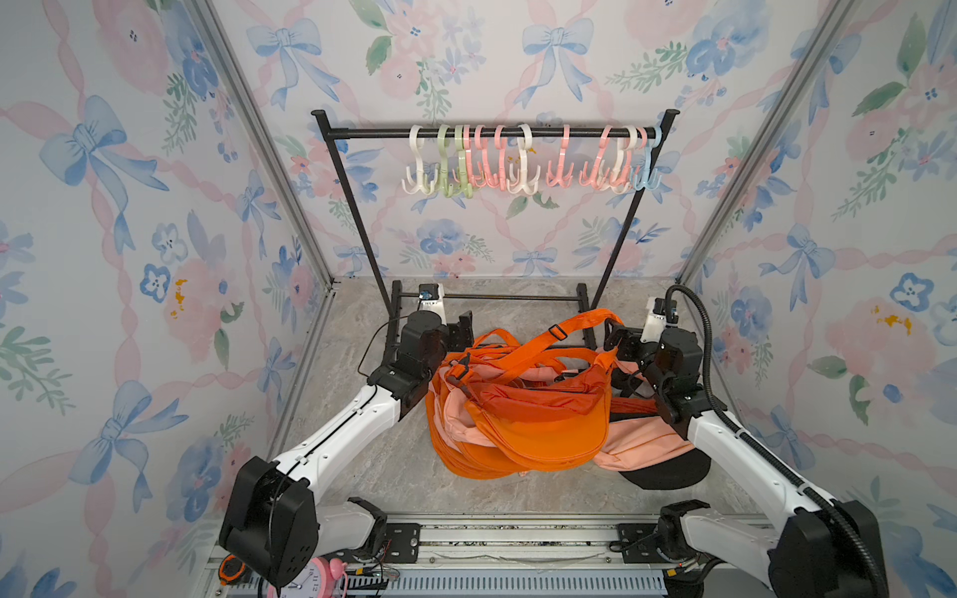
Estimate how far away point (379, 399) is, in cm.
55.5
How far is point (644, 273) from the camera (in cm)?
126.4
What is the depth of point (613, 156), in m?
0.712
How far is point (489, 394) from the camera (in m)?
0.745
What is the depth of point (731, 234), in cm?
104.7
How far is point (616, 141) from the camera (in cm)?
70.3
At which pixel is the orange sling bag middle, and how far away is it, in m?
(461, 463), 0.832 m
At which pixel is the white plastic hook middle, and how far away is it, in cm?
(524, 135), 66.5 cm
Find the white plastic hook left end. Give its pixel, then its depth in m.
(424, 183), 0.735 m
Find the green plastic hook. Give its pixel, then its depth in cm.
(444, 133), 66.4 cm
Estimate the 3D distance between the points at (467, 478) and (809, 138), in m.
1.048
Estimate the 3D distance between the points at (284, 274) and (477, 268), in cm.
57.6
